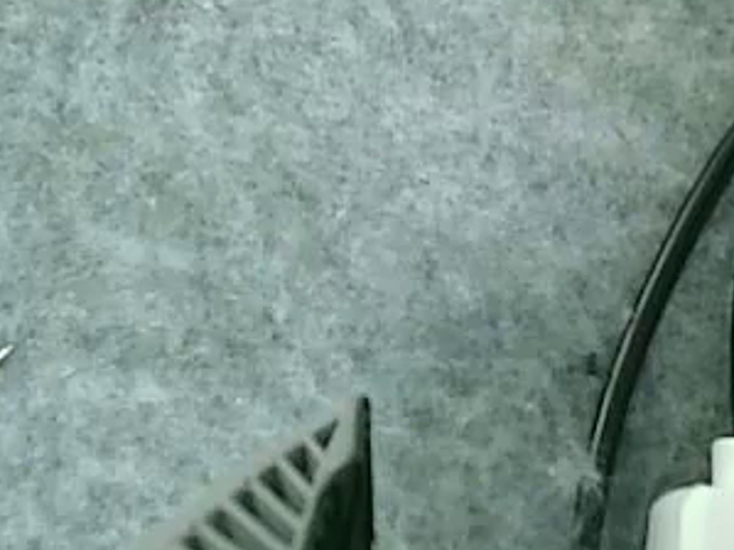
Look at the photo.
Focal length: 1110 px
Say how far point x=305, y=119 is from point x=475, y=168.
(a) 2.6 centimeters
(b) 3.8 centimeters
Answer: (a) 2.6 centimeters
Find the distance between point x=398, y=502 and point x=40, y=327.
(a) 2.9 centimeters
(b) 5.7 centimeters
(c) 1.4 centimeters
(d) 0.7 centimeters
Answer: (b) 5.7 centimeters
How far do you reckon point x=713, y=396 is from point x=556, y=457?
(a) 1.5 centimeters
(b) 2.5 centimeters
(c) 0.9 centimeters
Answer: (b) 2.5 centimeters
Can you tell how far point x=713, y=396 is from the camera?
(a) 31.7 centimeters
(b) 16.0 centimeters
Answer: (b) 16.0 centimeters
Report the depth value at point x=556, y=457.
(a) 10.4 centimeters
(b) 16.0 centimeters
Answer: (b) 16.0 centimeters
Depth reading at point x=99, y=531?
(a) 16.1 centimeters
(b) 7.7 centimeters
(c) 3.7 centimeters
Answer: (a) 16.1 centimeters
Tell me how far into the scene point x=40, y=327 sits, measured from the camera.
(a) 16.5 centimeters
(b) 36.3 centimeters
Answer: (a) 16.5 centimeters
how far away is point x=475, y=168 from the camera in this shot
(a) 16.5 centimeters
(b) 7.9 centimeters
Answer: (a) 16.5 centimeters
